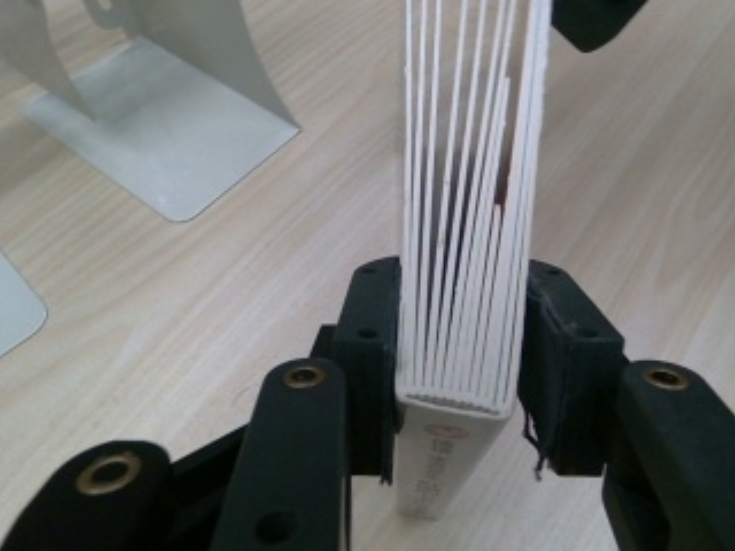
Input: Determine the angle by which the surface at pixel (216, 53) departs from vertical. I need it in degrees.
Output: 3
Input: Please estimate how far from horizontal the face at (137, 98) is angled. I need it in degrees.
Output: 0
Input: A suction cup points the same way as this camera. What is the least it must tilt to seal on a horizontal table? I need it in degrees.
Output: 31
